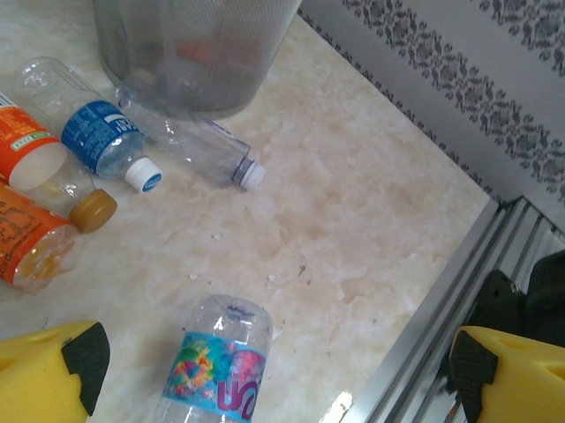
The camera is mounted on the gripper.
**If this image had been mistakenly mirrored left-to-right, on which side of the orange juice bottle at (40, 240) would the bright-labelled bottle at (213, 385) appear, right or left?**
left

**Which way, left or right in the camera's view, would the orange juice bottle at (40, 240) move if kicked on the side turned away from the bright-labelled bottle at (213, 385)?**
right

